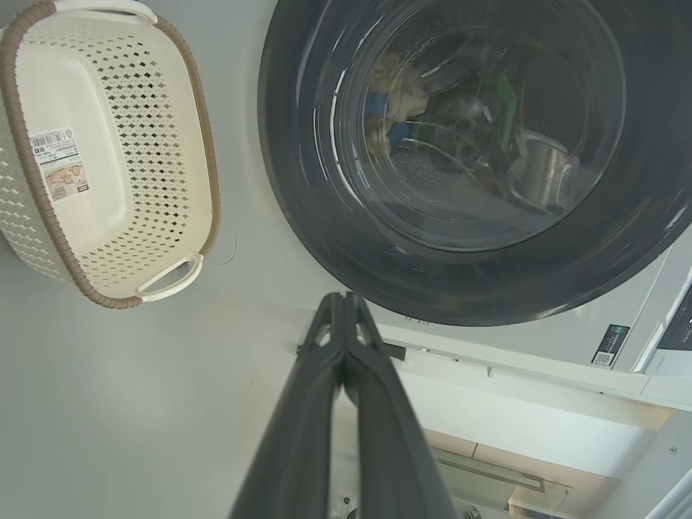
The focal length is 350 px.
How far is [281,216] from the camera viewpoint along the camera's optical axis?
49.0 centimetres

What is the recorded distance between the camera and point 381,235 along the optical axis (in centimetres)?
47.3

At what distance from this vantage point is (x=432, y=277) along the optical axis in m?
0.460

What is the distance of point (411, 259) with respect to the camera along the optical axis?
467mm

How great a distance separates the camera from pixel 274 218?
49.3 centimetres

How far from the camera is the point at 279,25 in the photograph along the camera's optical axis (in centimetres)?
36.0

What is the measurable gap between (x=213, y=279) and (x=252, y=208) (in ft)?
0.491

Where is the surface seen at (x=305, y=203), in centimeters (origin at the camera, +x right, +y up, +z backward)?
(-5.2, 7.2, -45.0)

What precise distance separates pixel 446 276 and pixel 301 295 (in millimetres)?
215

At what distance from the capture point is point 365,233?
1.551ft

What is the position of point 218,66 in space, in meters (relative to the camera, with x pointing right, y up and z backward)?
(-0.152, 0.231, -0.410)

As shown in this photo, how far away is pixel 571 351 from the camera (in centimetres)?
45.9

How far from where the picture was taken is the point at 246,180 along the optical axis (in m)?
0.474

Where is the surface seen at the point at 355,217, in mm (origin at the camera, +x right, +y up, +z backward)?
(12, 56, -472)
